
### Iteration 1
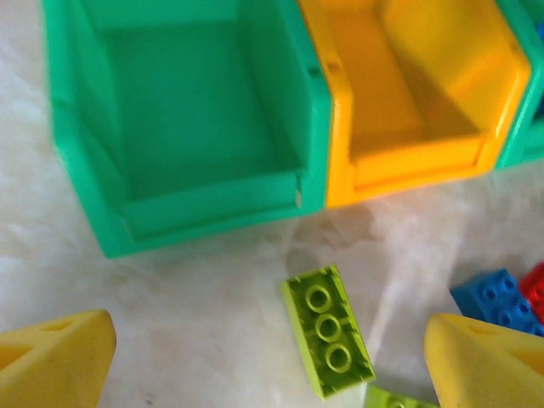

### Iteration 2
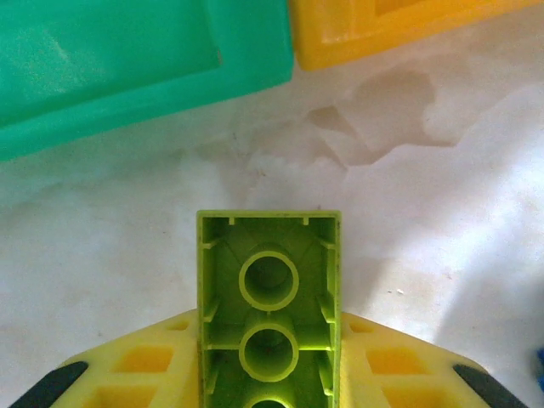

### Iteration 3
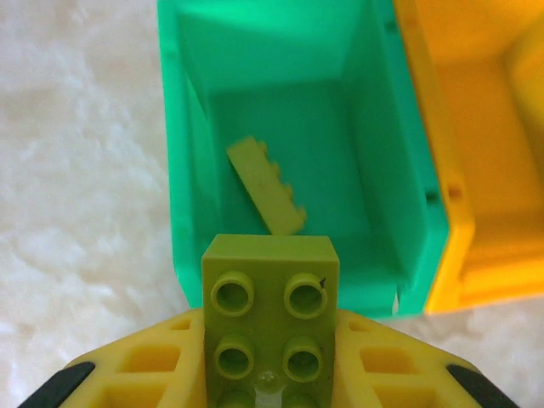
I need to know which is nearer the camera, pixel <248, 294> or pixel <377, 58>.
Pixel <248, 294>
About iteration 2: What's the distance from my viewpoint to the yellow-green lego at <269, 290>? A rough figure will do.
About 8 centimetres
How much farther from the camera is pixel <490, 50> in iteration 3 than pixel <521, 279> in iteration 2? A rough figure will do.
14 centimetres
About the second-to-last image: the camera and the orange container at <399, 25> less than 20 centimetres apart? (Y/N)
Y
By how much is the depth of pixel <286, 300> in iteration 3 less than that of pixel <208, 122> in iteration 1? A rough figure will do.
16 centimetres
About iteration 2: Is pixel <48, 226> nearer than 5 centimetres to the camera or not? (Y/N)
N
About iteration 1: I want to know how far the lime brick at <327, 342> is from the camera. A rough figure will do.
About 18 centimetres
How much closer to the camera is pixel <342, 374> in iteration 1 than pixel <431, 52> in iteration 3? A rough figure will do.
5 centimetres
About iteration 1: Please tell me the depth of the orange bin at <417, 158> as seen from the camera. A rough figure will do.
About 20 centimetres
